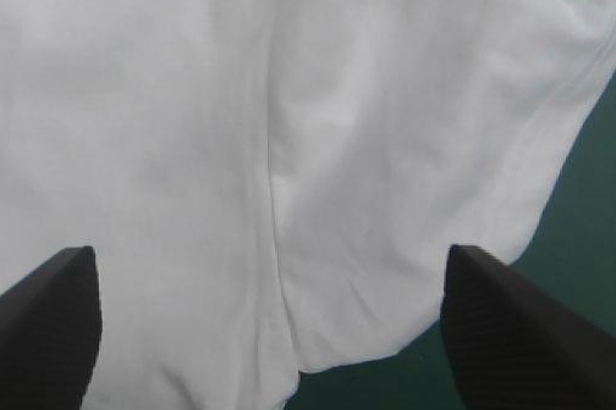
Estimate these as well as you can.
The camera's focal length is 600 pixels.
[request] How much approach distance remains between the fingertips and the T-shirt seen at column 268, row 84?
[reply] 10.0 cm.
